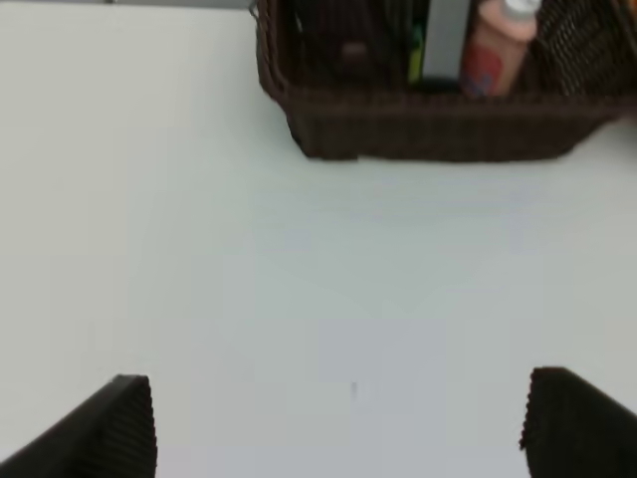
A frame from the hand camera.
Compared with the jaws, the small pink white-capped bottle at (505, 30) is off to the right.
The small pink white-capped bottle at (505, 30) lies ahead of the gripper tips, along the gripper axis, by 15.0 in.
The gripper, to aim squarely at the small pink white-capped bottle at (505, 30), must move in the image up.
